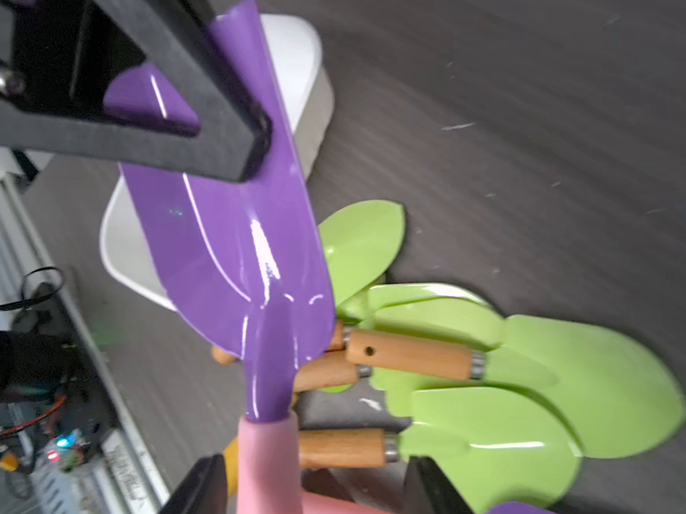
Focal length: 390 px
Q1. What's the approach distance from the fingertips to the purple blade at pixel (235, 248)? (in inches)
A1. 1.6in more.

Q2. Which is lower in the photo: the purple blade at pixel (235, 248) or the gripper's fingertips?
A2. The gripper's fingertips are lower in the photo.

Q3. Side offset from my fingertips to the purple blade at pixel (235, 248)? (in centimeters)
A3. Probably 2.7cm left.

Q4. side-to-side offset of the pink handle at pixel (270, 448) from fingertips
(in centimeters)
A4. It's 1.5cm left.

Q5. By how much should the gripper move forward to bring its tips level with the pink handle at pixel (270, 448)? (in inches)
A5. Estimated 0.5in.

